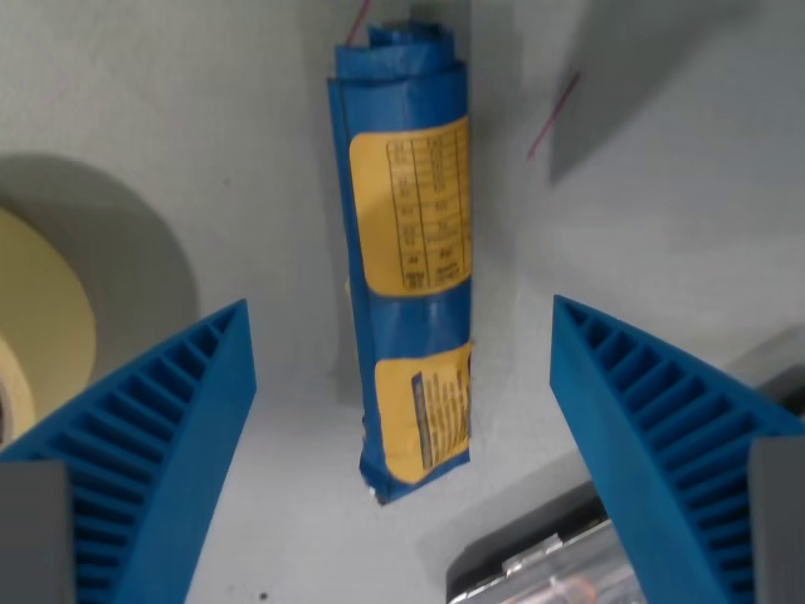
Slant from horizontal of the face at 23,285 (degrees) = 89°
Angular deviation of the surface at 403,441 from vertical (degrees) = 86°
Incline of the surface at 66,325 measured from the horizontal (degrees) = 89°
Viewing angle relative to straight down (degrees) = 25°
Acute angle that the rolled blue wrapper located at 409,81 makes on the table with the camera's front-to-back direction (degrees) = 3°
